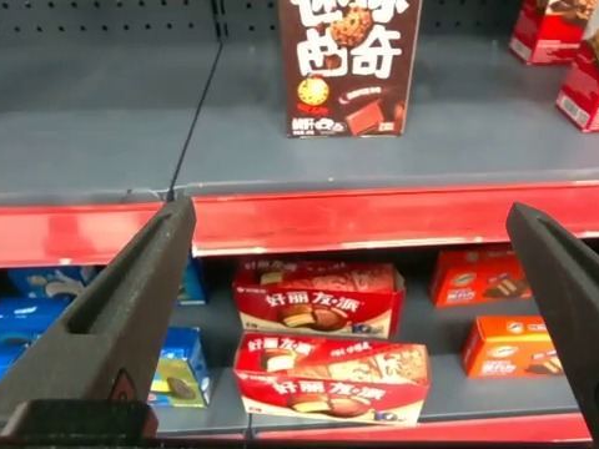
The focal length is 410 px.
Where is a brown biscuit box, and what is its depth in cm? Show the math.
Location: (347, 38)
Opposite edges: (283, 68), (411, 68)
Size in pixels = 411 - 283 = 128 px
Actual size: about 9.0 cm
Depth = focal length * actual size / size in pixels = 410 * 9.0 / 128 = 28.8 cm
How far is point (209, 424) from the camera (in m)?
0.574
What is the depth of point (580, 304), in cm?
8.8
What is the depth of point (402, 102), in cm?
30.4
